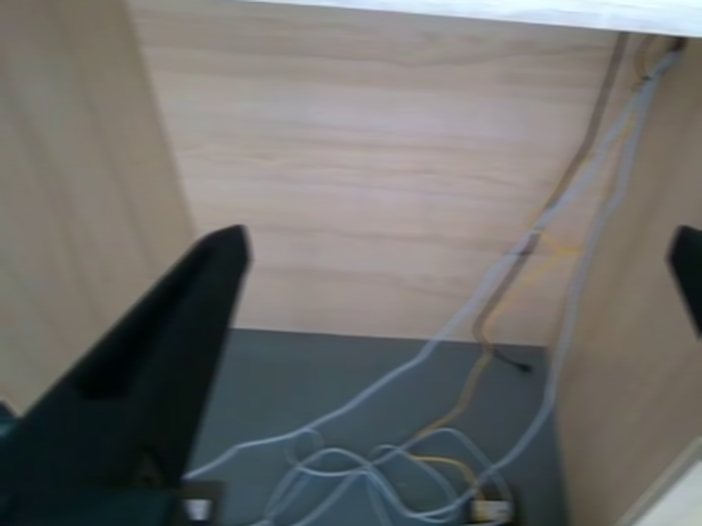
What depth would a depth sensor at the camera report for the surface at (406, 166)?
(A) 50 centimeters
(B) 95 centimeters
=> (B)
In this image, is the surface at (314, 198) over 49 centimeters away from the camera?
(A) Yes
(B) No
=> (A)
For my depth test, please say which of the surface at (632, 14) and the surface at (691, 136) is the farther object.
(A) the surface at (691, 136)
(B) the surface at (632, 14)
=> (A)
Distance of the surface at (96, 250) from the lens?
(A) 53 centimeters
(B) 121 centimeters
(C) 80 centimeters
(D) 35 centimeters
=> (C)
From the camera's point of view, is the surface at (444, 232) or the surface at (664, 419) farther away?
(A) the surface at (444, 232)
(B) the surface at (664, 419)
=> (A)
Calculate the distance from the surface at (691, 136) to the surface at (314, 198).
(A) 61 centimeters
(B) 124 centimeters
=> (A)
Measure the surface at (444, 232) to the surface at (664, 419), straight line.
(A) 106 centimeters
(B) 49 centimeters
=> (B)
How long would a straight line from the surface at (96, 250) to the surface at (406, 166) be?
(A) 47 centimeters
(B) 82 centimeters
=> (A)
